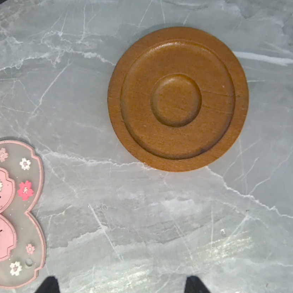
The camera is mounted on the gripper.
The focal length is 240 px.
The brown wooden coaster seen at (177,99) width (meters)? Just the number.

0.109

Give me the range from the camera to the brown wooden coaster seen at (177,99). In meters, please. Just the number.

0.196

